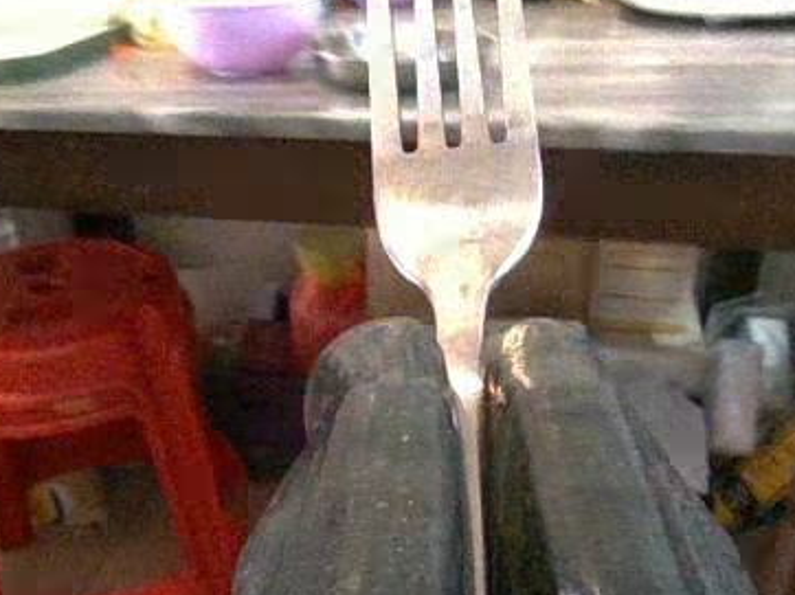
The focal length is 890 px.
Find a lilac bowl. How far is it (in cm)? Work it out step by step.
Location: (244, 29)
Endpoints: (165, 28), (317, 28)
Size in pixels = 317 - 165 = 152 px
True size ≈ 12.7 cm
Depth = focal length × true size / size in pixels = 890 × 12.7 / 152 = 74.4 cm
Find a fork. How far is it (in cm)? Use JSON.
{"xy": [455, 205], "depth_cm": 11.5}
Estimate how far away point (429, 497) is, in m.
0.066
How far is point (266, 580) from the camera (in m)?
0.064
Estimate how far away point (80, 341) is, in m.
0.908
